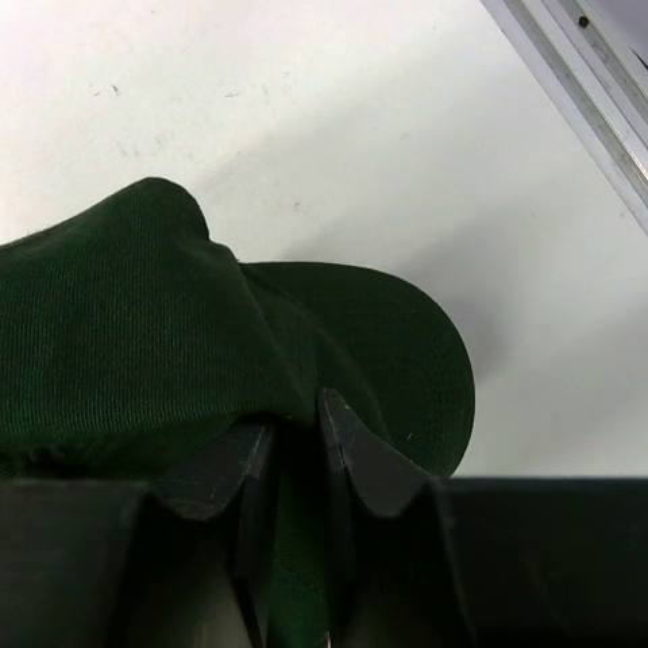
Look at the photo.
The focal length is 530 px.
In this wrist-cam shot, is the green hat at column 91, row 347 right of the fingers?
nope
